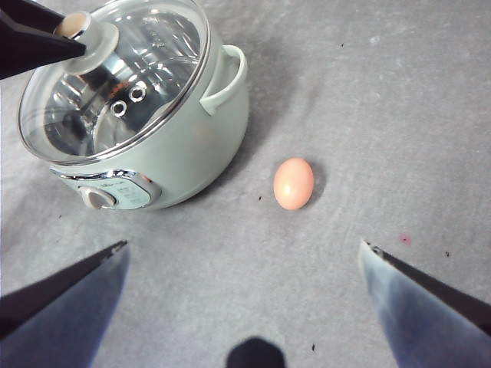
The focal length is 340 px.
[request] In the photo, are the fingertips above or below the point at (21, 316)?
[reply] Above
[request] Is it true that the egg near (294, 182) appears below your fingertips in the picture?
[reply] No
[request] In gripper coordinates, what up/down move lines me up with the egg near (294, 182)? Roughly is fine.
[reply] 6 centimeters down
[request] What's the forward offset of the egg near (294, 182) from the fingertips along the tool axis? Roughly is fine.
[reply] Roughly 21 centimeters
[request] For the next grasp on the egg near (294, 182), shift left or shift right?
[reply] Right
